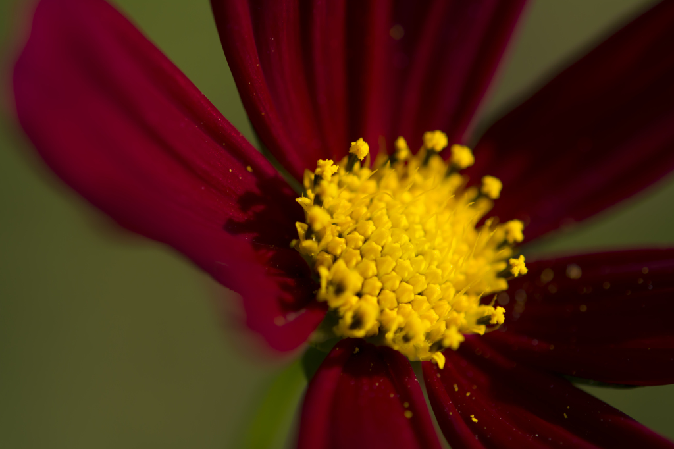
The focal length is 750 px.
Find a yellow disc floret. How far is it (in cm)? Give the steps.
Location: (405, 247)
Edges: (318, 162), (493, 328)
Size in pixels = √((493 − 318)² + (328 − 162)²) = 241 px
True size ≈ 1.2 cm
Depth = focal length × true size / size in pixels = 750 × 1.2 / 241 = 3.7 cm
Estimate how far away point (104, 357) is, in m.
0.05
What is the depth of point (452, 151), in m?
0.04
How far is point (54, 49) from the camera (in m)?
0.03
